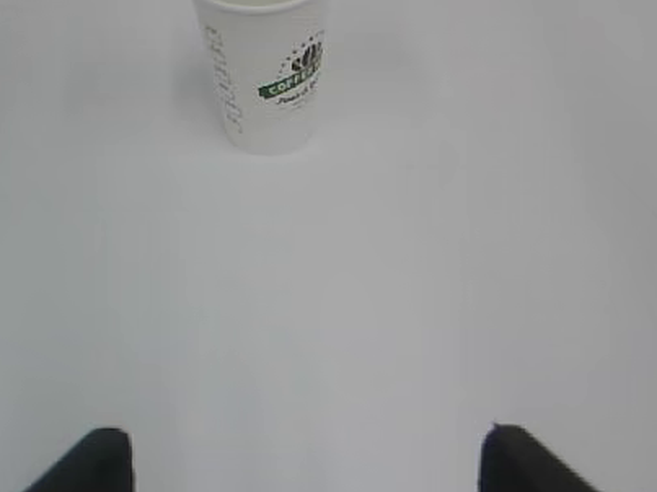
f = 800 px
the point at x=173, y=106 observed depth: 0.552 metres
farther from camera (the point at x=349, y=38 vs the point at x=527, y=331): the point at x=349, y=38
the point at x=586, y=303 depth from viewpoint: 0.443 metres
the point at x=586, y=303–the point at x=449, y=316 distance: 0.075 metres
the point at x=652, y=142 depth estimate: 0.528 metres
